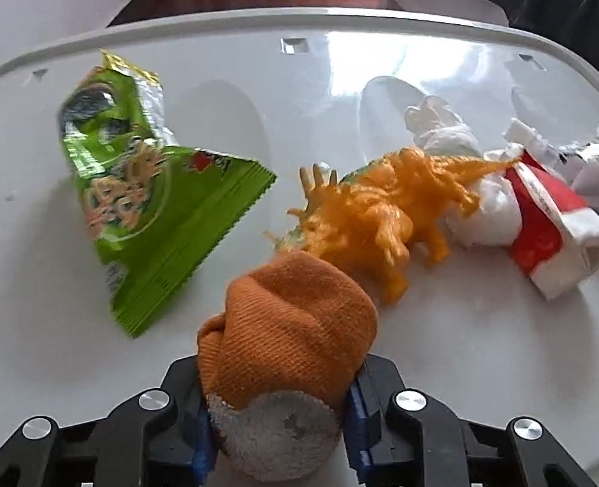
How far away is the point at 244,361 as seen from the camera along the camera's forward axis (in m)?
0.081

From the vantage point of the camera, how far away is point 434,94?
245 millimetres

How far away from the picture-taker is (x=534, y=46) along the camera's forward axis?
1.074 ft

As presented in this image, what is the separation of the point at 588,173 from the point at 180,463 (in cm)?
22.2

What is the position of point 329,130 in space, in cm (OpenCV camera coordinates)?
(1.7, -6.3, 21.3)

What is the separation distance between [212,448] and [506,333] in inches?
4.60

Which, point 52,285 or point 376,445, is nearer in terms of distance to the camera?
point 376,445

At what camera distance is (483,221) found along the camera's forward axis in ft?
0.488

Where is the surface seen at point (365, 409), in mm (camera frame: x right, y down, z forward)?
(15, 36, 80)

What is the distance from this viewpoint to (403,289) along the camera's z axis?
0.140m

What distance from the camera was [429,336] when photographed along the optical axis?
13.7 cm

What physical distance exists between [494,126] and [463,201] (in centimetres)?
12.3

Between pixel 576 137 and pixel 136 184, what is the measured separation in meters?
0.286

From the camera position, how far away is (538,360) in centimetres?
12.9

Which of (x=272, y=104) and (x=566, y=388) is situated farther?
(x=272, y=104)

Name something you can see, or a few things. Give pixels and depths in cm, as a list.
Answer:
- orange toy dinosaur (378, 210): 12.9 cm
- green snack bag (136, 197): 13.1 cm

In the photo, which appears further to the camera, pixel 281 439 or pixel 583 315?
pixel 583 315

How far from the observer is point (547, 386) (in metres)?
0.122
